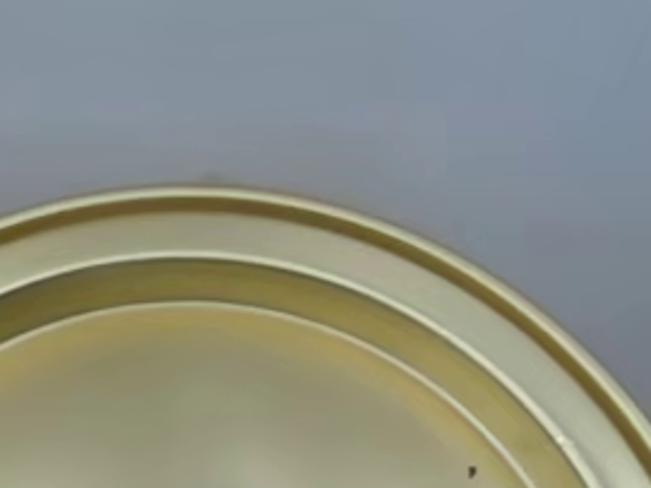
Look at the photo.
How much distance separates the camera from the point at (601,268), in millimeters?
231 mm.
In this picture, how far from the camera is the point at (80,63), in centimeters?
17.5 cm.
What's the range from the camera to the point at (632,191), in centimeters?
20.9 cm.
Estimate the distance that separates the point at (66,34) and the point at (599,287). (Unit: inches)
5.6 in.
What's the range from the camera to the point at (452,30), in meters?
0.173 m.
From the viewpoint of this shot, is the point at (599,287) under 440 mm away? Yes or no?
Yes.
